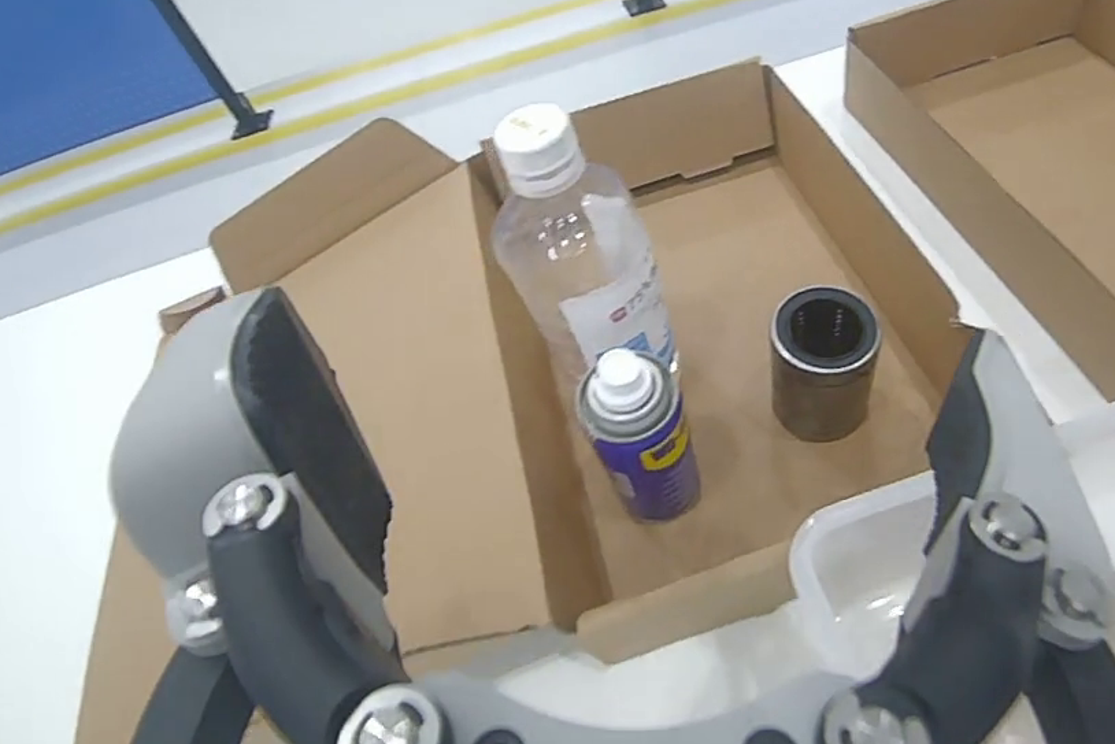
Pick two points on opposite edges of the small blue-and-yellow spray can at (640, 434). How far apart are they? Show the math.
Physical size ≈ 4.1 cm
Edges: (592, 445), (686, 425)
Apparent size = √((686 − 592)² + (445 − 425)²) = 96 px
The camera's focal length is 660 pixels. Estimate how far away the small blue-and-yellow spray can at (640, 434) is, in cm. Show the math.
Distance = focal length × physical size ÷ apparent size = 660 × 4.1 ÷ 96 = 28.2 cm
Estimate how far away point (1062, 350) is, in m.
0.355
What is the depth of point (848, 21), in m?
2.057
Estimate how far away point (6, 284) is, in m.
2.047
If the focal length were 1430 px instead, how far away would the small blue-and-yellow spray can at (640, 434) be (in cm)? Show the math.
Distance = focal length × physical size ÷ apparent size = 1430 × 4.1 ÷ 96 = 61.1 cm
